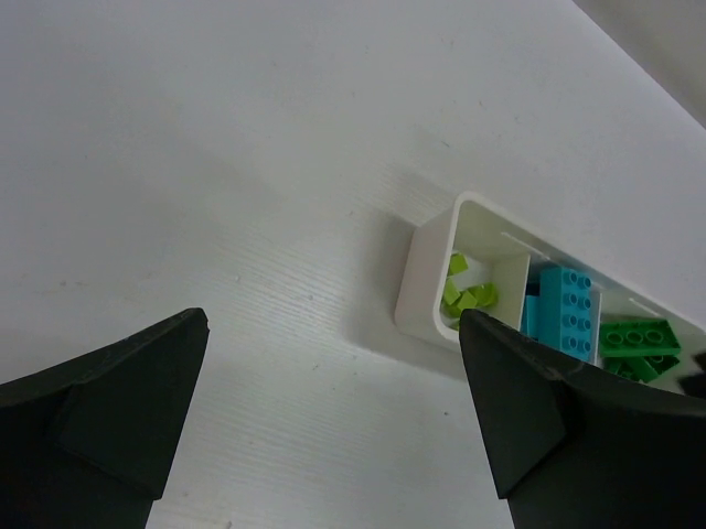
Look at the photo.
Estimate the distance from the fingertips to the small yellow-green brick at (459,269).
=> About 7 inches.
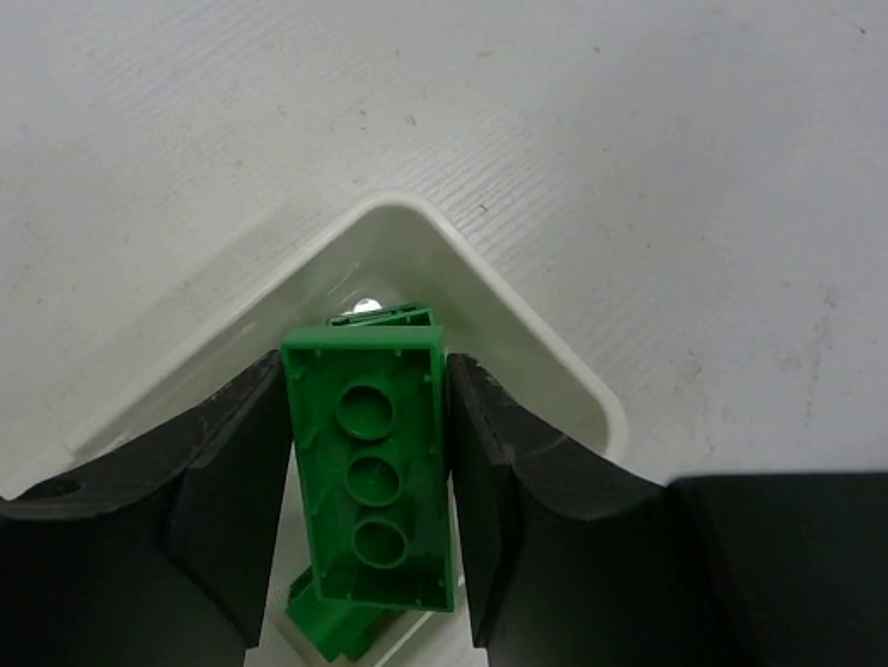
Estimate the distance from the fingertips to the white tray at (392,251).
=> About 2 inches.
